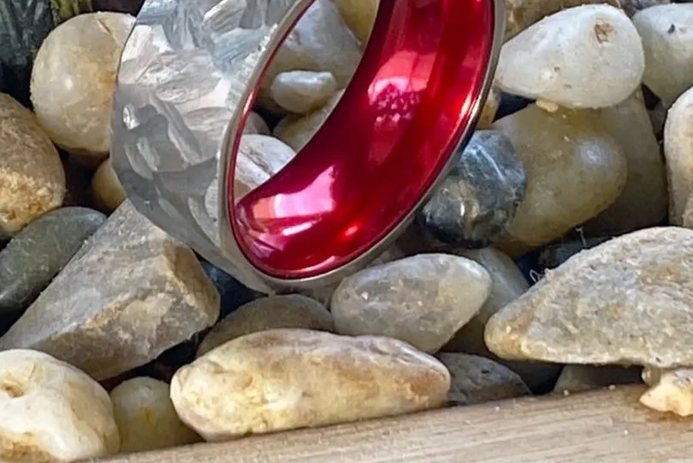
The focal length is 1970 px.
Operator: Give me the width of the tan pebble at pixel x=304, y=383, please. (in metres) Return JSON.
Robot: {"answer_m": 0.005}
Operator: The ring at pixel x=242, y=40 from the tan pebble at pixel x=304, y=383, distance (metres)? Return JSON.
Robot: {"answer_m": 0.018}
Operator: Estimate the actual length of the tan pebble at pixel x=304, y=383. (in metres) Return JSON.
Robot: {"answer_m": 0.014}
